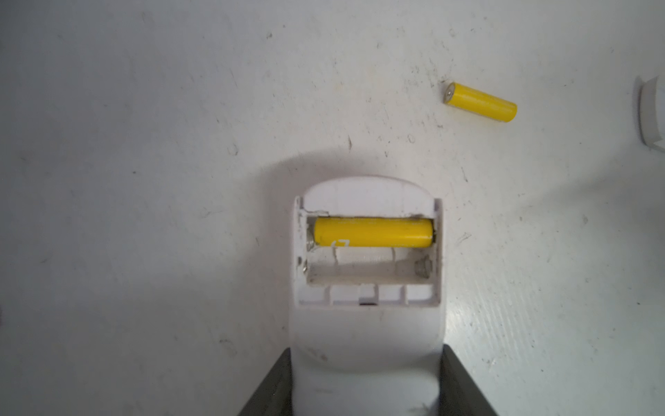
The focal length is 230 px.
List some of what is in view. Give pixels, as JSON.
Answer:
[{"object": "remote", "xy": [367, 330]}]

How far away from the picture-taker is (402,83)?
4.99 inches

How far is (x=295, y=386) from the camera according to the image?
0.258 feet

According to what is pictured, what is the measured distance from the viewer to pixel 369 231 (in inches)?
3.25

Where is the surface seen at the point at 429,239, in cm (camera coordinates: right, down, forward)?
(2.5, 0.4, 8.3)

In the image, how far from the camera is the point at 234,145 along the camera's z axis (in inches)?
4.05

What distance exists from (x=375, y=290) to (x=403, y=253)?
0.056ft

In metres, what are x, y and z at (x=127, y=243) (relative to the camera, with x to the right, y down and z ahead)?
(-0.090, 0.006, 0.091)

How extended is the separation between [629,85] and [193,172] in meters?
0.300

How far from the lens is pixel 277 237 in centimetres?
10.4

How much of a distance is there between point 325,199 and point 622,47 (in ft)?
0.873

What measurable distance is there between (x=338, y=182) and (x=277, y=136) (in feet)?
0.158

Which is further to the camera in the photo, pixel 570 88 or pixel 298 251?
pixel 570 88

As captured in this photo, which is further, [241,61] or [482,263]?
[482,263]

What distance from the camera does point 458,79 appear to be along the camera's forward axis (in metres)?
0.137

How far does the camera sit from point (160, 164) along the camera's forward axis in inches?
3.75

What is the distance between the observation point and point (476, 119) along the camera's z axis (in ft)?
0.453
